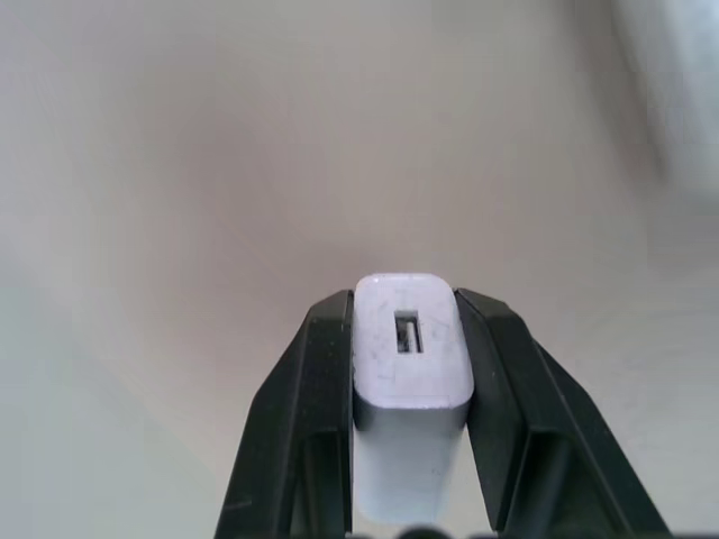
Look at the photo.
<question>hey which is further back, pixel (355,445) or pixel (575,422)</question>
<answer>pixel (355,445)</answer>
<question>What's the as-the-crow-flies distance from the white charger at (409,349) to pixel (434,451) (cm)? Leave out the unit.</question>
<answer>2.0</answer>
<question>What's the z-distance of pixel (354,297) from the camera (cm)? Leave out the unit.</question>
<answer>9.3</answer>
